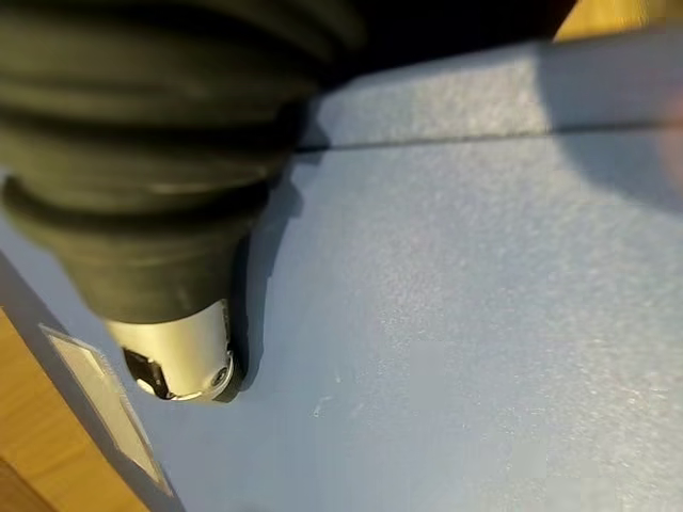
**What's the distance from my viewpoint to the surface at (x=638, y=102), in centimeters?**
Roughly 6.7 centimeters.

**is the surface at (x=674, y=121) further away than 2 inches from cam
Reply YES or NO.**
YES.

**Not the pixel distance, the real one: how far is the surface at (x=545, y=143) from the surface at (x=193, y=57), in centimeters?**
Roughly 8.5 centimeters.

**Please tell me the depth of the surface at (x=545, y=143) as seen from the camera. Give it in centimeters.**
Roughly 8.0 centimeters.

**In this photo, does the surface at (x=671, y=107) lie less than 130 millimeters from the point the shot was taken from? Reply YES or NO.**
YES.

